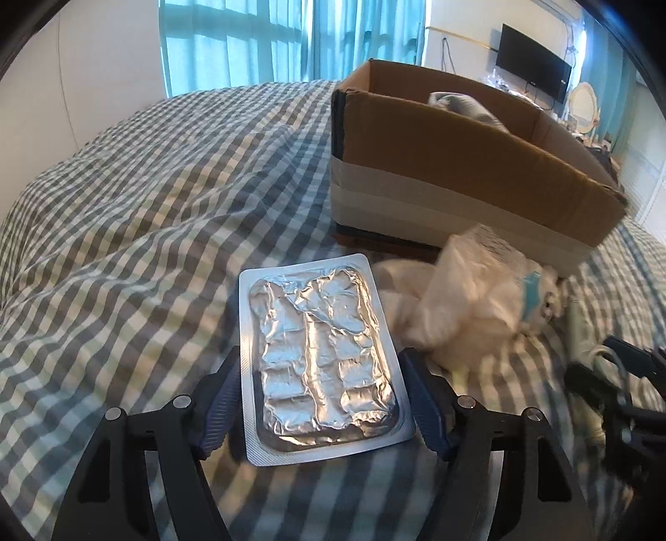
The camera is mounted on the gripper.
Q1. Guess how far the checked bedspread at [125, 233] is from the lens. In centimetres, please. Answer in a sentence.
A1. From the viewpoint of this photo, the checked bedspread at [125, 233] is 16.3 centimetres away.

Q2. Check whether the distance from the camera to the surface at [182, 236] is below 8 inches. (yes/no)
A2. yes

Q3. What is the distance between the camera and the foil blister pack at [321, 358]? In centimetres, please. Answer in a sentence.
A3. The camera sees the foil blister pack at [321, 358] at a depth of 9.9 centimetres.

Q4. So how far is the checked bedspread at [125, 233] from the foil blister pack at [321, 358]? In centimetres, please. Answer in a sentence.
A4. distance from the checked bedspread at [125, 233] to the foil blister pack at [321, 358] is roughly 19.1 centimetres

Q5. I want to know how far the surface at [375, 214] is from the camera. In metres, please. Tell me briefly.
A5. The surface at [375, 214] is at a depth of 0.151 metres.

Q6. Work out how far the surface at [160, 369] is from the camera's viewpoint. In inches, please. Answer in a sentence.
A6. The distance between the lens and the surface at [160, 369] is 4.1 inches.

